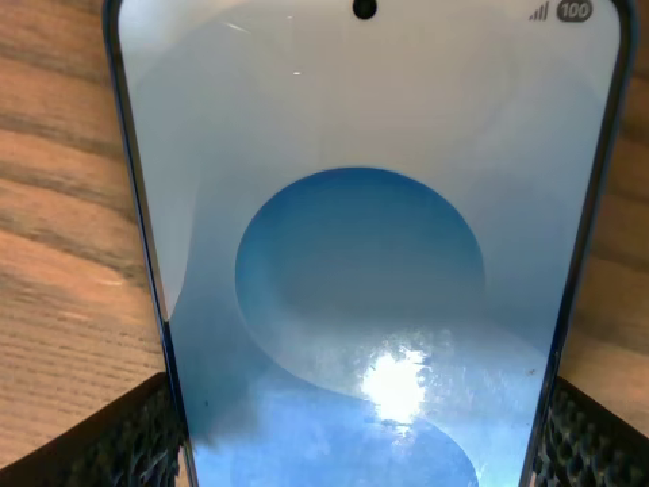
In the left-right direction, the phone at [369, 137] is displaced from the claw by 0.2 centimeters right.
As shown by the wrist cam, the gripper reaches the phone in aim by moving up.
